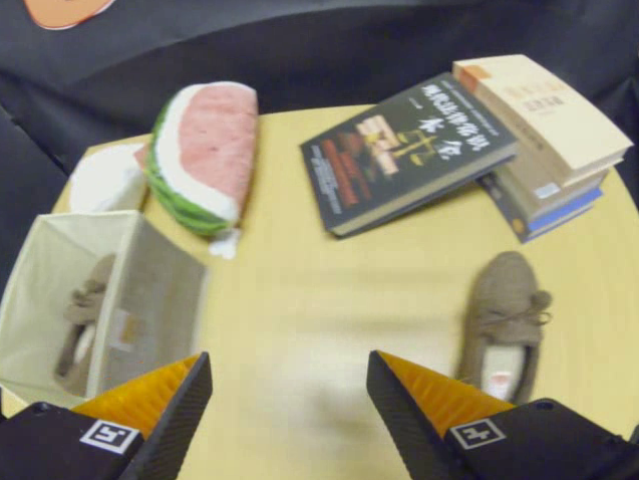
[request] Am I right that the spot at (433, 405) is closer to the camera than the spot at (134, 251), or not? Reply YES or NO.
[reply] YES
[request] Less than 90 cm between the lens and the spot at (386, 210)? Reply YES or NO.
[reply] YES
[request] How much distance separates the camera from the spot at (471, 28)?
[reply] 47.4 cm
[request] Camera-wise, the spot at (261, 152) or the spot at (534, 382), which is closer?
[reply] the spot at (534, 382)
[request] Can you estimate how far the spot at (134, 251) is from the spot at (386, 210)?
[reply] 28.4 cm
